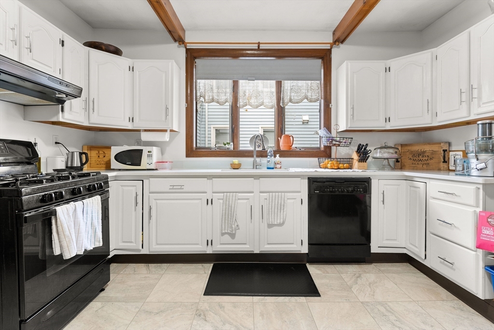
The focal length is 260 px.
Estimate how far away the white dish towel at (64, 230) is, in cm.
150.2
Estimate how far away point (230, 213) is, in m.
2.451
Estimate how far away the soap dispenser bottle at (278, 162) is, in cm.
300.6
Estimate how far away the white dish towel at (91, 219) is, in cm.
176.3
